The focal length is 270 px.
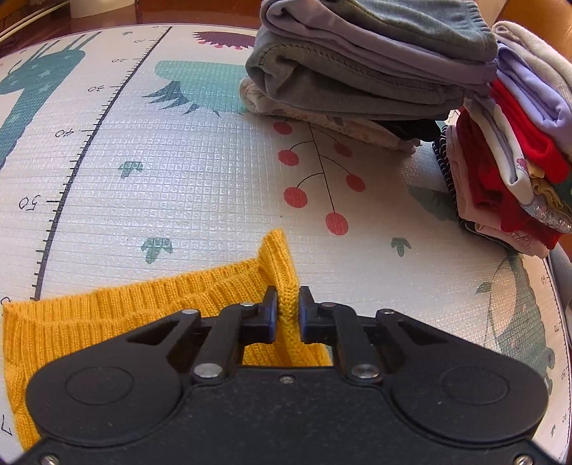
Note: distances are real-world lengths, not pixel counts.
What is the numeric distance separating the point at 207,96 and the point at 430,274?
33.6 cm

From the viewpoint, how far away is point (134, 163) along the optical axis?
0.219m

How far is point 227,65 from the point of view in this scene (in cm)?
35.9

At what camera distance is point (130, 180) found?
208mm

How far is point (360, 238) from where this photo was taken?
9.62 inches

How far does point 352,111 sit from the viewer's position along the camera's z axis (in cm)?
24.2

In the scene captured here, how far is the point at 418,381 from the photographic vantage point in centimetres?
5.2

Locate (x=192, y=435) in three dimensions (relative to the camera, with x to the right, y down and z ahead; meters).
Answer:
(-0.019, 0.041, 0.039)

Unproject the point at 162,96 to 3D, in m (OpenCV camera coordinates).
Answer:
(-0.160, -0.172, 0.282)

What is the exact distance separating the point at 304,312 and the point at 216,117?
0.257m

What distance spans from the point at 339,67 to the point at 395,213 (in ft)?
0.535

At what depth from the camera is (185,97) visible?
0.289 m

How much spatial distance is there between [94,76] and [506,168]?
0.558m

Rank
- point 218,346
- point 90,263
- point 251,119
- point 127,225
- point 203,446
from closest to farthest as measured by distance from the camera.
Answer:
1. point 203,446
2. point 218,346
3. point 90,263
4. point 127,225
5. point 251,119

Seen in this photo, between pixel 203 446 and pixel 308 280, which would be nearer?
pixel 203 446

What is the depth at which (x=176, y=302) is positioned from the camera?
0.505ft

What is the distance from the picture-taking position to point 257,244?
212 millimetres

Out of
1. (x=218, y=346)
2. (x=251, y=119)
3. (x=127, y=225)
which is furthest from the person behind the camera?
(x=251, y=119)

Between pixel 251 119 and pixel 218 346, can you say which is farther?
pixel 251 119

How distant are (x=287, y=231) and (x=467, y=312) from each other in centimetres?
21.5

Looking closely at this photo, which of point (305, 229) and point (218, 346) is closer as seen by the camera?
point (218, 346)

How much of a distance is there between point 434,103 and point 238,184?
0.227m

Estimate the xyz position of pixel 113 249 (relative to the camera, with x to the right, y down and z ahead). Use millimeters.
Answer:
(-134, 15, 174)
